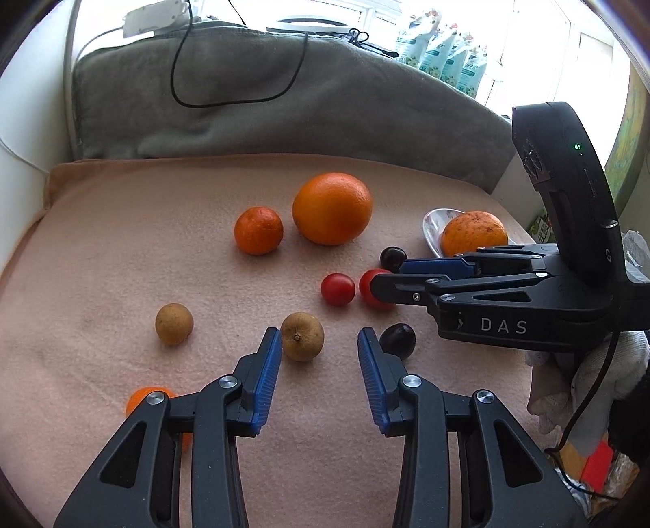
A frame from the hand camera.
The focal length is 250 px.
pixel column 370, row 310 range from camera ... 0.18 metres
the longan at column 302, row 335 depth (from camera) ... 0.13 metres
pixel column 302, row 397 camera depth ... 0.13 metres
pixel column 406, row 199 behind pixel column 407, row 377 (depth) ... 0.25 metres
